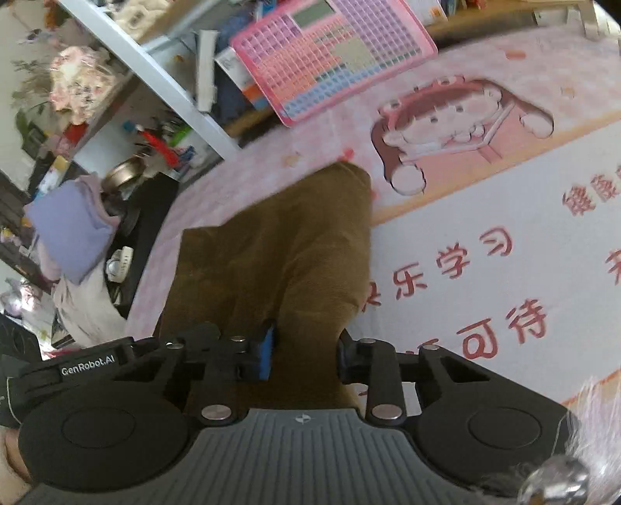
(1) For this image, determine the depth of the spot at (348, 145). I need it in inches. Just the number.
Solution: 13
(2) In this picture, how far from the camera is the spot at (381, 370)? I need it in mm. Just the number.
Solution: 75
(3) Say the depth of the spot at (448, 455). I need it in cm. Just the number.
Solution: 4
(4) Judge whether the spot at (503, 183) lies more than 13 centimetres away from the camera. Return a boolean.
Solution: true
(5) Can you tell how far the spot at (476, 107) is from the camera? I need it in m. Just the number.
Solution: 0.25
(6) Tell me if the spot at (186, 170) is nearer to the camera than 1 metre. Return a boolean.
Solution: true
